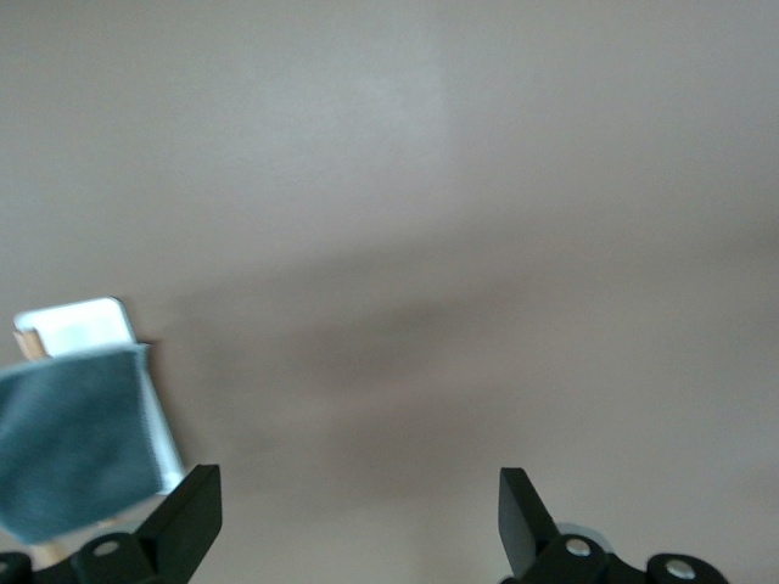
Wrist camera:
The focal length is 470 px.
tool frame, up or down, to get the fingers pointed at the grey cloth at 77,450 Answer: down
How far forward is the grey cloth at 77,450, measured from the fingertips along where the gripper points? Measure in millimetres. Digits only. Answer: 267
